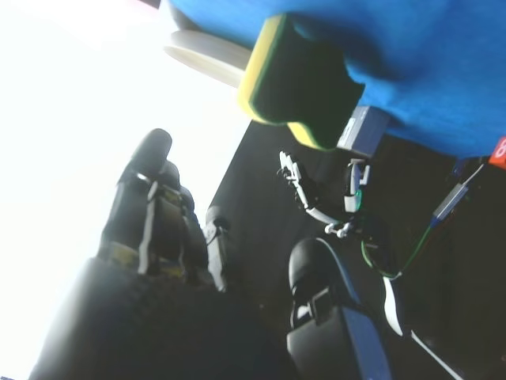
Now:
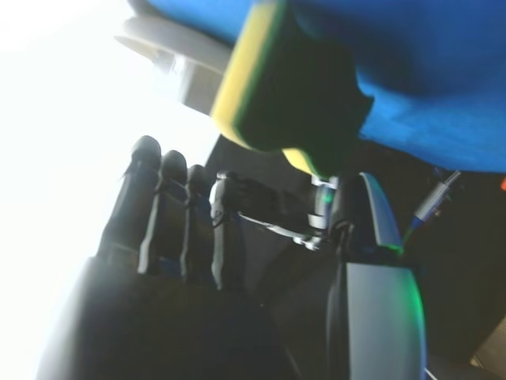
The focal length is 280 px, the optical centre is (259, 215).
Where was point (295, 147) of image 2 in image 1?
[299, 121]
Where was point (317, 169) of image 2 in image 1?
[316, 140]
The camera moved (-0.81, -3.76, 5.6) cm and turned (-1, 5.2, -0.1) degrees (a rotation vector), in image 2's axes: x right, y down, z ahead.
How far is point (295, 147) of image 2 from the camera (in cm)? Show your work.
Match in image 1: (299, 121)
Lens distortion: small
Corrected for the turn = (299, 121) rotated by (1, -5.2, 0.1) degrees = (274, 116)
Disparity in y = 116 − 147 = -31 px
Pixels from centre = 116 − 215 = -99 px
Depth = (focal length × move down − pixels from centre × move ahead) / disparity = (280 × (-3.76) − (-99) × 5.6) / (-31) = (-1052.8 − (-554.4)) / (-31) = -498.4 / (-31) = 16.1 cm
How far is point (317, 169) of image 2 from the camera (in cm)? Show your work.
Match in image 1: (316, 140)
Lens distortion: small
Corrected for the turn = (316, 140) rotated by (1, -5.2, 0.1) degrees = (290, 136)
Disparity in y = 136 − 169 = -33 px
Pixels from centre = 136 − 215 = -79 px
Depth = (focal length × move down − pixels from centre × move ahead) / disparity = (280 × (-3.76) − (-79) × 5.6) / (-33) = (-1052.8 − (-442.4)) / (-33) = -610.4 / (-33) = 18.5 cm
